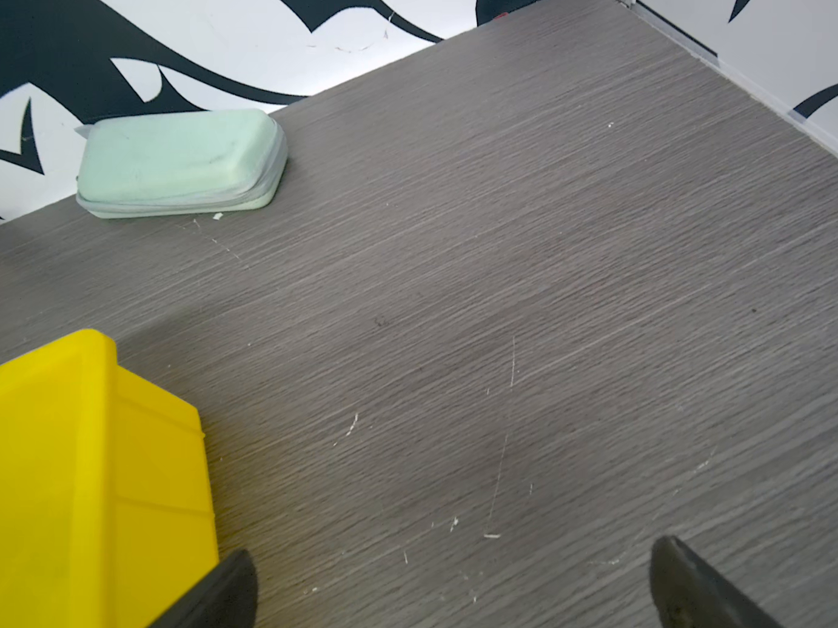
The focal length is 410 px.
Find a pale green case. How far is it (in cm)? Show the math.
Pixel: (181, 163)
Endpoints: (178, 113), (184, 214)
Apparent size = √((184 - 178)² + (214 - 113)²) = 101 px
Real size ≈ 7.6 cm
Distance = focal length · real size / apparent size = 410 · 7.6 / 101 = 30.9 cm
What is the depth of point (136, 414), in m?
0.173
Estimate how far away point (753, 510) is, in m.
0.168
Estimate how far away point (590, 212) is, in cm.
26.0
